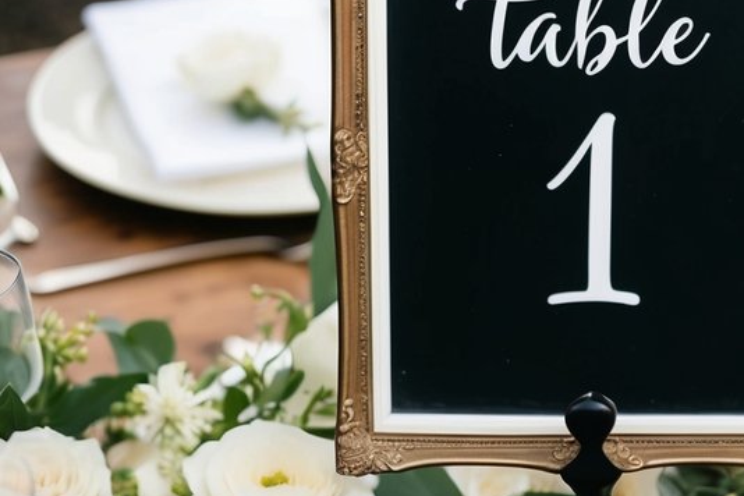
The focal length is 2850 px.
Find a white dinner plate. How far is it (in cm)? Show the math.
Position in the image: (119, 159)
Edges: (31, 91), (315, 209)
Size in pixels = sqrt((315 - 31)^2 + (209 - 91)^2) = 308 px
Physical size ≈ 19.3 cm
Distance = focal length * physical size / size in pixels = 2850 * 19.3 / 308 = 178.6 cm
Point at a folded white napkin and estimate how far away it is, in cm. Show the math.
Position in the image: (172, 96)
Edges: (110, 78), (328, 66)
Size in pixels = sqrt((328 - 110)^2 + (78 - 66)^2) = 218 px
Physical size ≈ 14.1 cm
Distance = focal length * physical size / size in pixels = 2850 * 14.1 / 218 = 184.3 cm
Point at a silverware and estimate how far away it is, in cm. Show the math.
Position in the image: (165, 262)
Edges: (29, 282), (307, 241)
Size in pixels = sqrt((307 - 29)^2 + (282 - 241)^2) = 281 px
Physical size ≈ 16.8 cm
Distance = focal length * physical size / size in pixels = 2850 * 16.8 / 281 = 170.4 cm
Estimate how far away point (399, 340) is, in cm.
134.7
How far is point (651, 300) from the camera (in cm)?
135.4
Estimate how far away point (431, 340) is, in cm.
134.8
